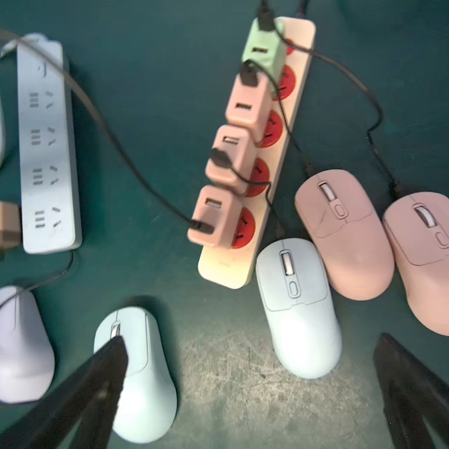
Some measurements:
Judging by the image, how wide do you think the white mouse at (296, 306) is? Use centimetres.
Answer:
6 cm.
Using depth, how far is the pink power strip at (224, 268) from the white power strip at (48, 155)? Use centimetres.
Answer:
22 cm.
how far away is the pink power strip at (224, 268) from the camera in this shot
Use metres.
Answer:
0.23 m.
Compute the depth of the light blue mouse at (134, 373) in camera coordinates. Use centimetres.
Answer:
22 cm.
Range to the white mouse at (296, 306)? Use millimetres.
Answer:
205 mm.
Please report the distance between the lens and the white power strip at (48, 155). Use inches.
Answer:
11 in.
